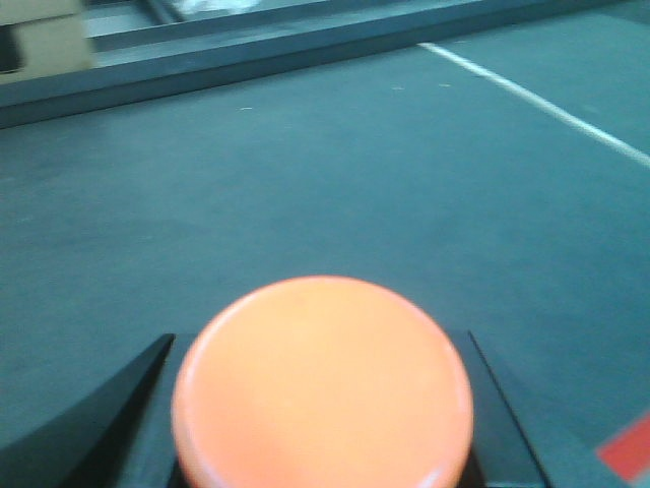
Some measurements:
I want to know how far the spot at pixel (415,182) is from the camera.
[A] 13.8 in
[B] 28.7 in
B
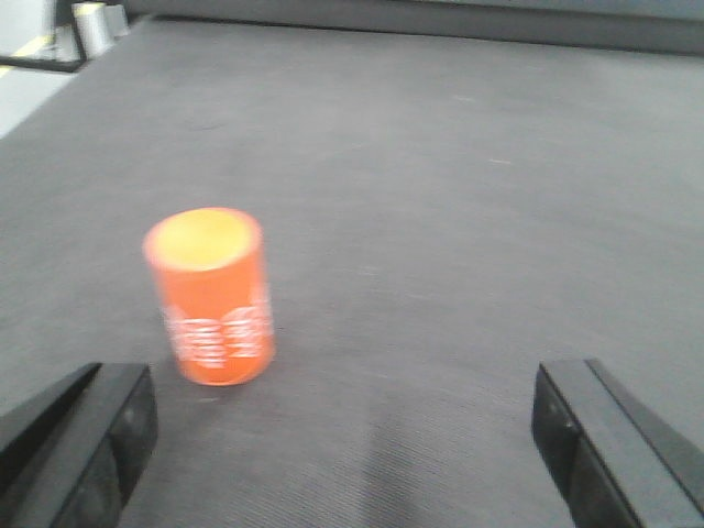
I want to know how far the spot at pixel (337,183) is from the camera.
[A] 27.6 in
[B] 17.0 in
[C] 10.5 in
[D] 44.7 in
B
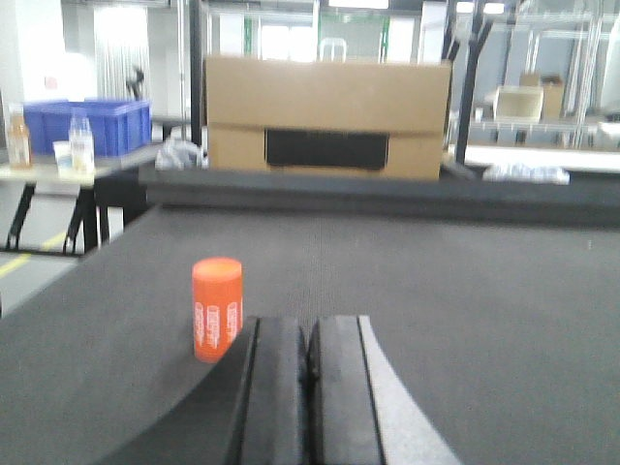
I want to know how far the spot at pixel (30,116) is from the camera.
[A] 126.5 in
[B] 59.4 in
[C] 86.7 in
B
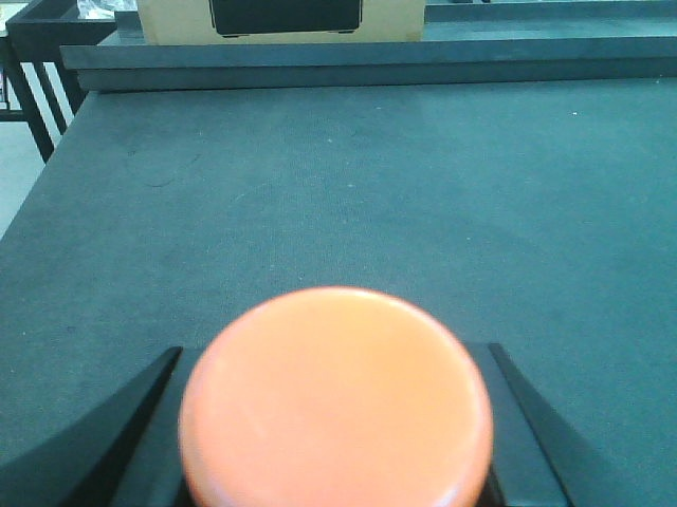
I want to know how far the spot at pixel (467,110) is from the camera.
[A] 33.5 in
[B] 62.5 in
A
